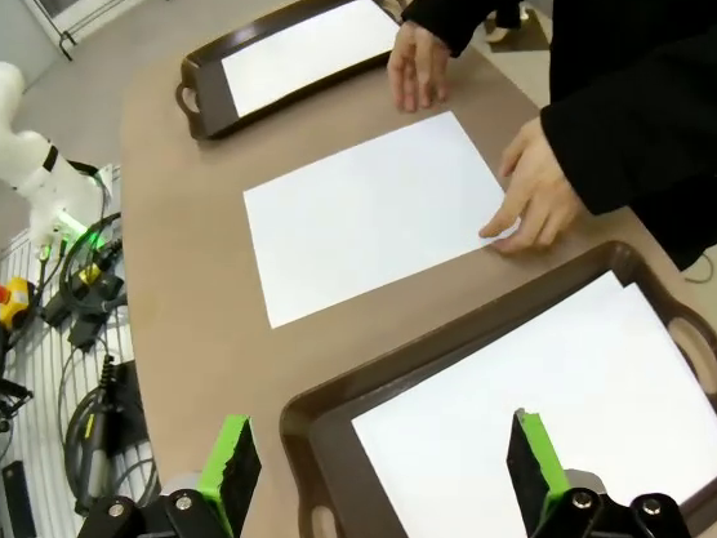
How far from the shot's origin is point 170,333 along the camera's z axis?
0.525 meters

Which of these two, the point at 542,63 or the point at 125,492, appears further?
the point at 542,63

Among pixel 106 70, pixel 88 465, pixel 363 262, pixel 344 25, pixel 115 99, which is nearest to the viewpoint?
pixel 363 262

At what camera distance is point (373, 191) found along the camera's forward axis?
54.9cm

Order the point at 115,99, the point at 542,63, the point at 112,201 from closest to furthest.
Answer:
the point at 112,201
the point at 542,63
the point at 115,99

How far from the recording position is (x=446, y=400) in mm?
407

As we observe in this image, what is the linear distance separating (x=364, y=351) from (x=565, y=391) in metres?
0.198

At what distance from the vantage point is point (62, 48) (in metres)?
3.076

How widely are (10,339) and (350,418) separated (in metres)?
0.770

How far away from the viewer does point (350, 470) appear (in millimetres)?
396

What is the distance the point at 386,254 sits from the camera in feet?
1.650

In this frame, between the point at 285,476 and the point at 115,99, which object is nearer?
the point at 285,476

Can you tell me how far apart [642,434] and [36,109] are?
13.140ft

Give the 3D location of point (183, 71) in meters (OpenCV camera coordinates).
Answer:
(-0.321, -0.360, 0.758)

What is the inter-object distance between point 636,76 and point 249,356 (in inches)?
18.42

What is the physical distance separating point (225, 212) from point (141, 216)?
15.4cm

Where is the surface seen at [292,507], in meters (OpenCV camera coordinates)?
(-0.065, 0.224, 0.397)

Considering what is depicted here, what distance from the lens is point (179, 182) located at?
0.648 m

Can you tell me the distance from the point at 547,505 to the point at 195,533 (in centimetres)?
7.9

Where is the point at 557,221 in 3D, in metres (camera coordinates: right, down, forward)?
(0.188, -0.046, 0.411)

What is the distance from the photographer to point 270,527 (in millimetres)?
391

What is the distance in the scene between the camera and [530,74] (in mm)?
1798
